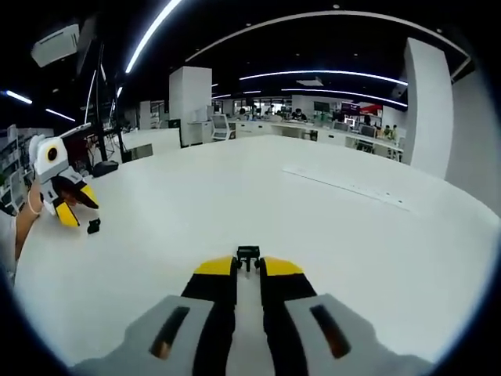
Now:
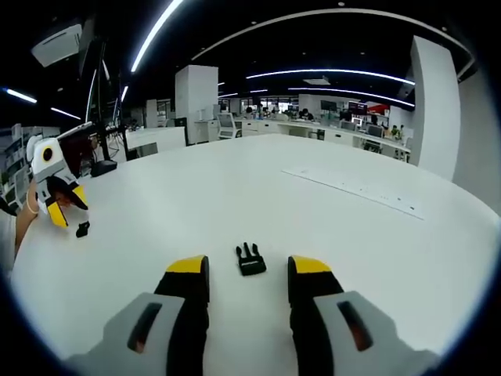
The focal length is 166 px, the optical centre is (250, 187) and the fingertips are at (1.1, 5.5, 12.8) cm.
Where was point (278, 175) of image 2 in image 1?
[273, 175]
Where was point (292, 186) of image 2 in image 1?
[289, 184]
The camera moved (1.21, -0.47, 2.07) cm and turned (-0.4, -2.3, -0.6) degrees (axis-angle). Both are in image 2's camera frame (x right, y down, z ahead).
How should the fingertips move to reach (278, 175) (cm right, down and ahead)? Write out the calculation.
Same point in image 1: (273, 175)
Lens distortion: small
Corrected for the turn = (273, 175) rotated by (0.4, 2.3, 0.6) degrees = (280, 174)
Parallax in x = 280 - 278 = 2 px, too small to triangulate
Depth ≈ 30.9 cm
Right of the camera ≈ 5.3 cm
Down from the camera ≈ -2.4 cm
From the fingertips = (right, down, depth) - fingertips = (5.3, -2.4, 30.9) - (1.1, 5.5, 12.8) = (4.2, -7.9, 18.1) cm
Between the fingers? no
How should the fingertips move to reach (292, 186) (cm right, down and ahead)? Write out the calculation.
Same point in image 1: (289, 184)
Lens distortion: small
Corrected for the turn = (289, 184) rotated by (0.4, 2.3, 0.6) degrees = (296, 183)
Parallax in x = 296 - 292 = 4 px, too small to triangulate
Depth ≈ 26.0 cm
Right of the camera ≈ 6.8 cm
Down from the camera ≈ -0.1 cm
From the fingertips = (right, down, depth) - fingertips = (6.8, -0.1, 26.0) - (1.1, 5.5, 12.8) = (5.7, -5.6, 13.2) cm
Between the fingers? no
